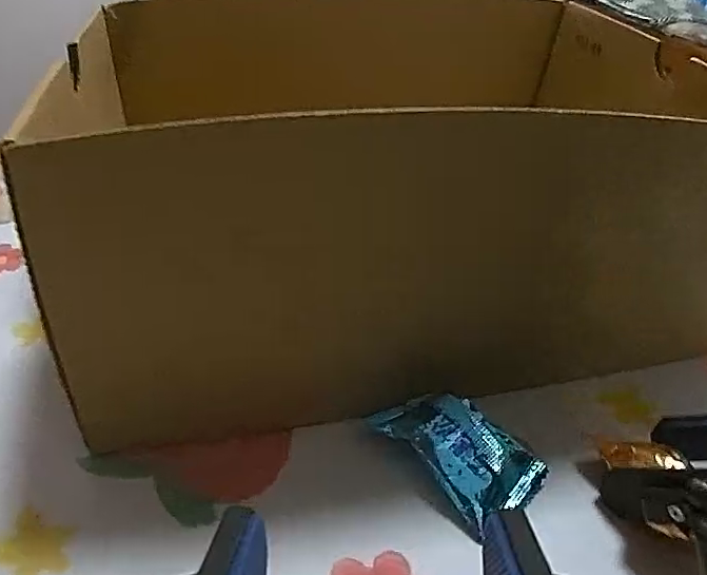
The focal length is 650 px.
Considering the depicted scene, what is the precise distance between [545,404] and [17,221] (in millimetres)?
203

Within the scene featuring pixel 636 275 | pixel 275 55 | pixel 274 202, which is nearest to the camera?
pixel 274 202

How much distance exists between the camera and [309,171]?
0.569ft

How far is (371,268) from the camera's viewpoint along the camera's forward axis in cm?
19.9

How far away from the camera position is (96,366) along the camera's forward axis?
0.640 feet

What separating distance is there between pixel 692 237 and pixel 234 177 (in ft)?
0.567

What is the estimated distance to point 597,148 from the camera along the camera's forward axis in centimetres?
19.1

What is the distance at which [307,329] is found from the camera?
8.16 inches

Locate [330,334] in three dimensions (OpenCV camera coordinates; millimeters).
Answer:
(-8, 15, 211)

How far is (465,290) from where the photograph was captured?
21.4 centimetres

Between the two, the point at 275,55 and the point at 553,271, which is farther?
the point at 275,55

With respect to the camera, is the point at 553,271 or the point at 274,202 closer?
the point at 274,202

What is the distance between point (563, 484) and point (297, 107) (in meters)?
0.278

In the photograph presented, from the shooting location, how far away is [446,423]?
0.213m

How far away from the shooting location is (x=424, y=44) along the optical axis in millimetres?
393

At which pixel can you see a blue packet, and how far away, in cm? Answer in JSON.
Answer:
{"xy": [463, 463], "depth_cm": 20.6}

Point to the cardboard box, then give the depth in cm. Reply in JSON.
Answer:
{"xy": [384, 250], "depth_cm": 19.6}

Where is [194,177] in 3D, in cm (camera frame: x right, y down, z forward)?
(-4.2, -2.9, 16.6)

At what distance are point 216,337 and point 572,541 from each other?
0.135 m
